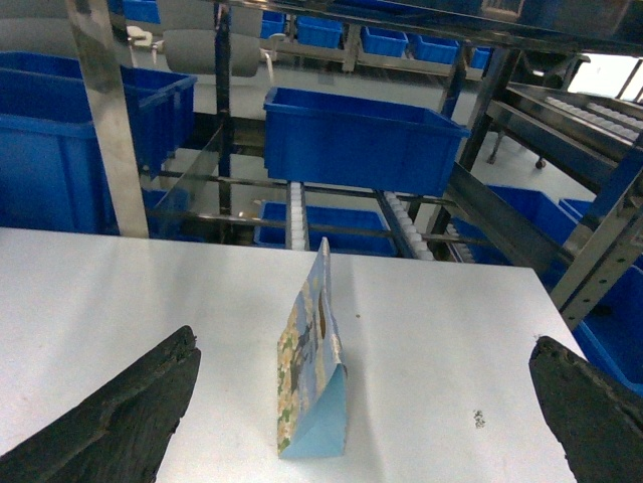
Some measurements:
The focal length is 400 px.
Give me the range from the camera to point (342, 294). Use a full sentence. The distance between the lens and point (342, 294) is 49.7 cm.
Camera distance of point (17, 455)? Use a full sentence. Point (17, 455) lies at roughly 6.1 cm from the camera.
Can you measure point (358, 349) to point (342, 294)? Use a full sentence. A straight line from point (358, 349) to point (342, 294) would be 8.2 cm long.
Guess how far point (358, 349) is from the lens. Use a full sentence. The camera sees point (358, 349) at a depth of 43.6 cm.
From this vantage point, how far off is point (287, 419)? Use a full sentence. The distance between the lens and point (287, 419) is 33.5 cm.
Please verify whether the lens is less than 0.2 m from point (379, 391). no
